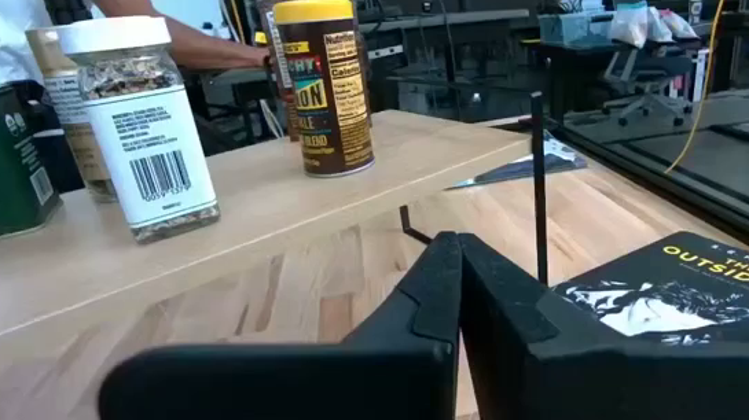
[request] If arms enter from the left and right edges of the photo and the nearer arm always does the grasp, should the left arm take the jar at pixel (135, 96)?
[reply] Yes.
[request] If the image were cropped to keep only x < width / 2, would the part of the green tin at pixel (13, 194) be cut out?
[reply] No.
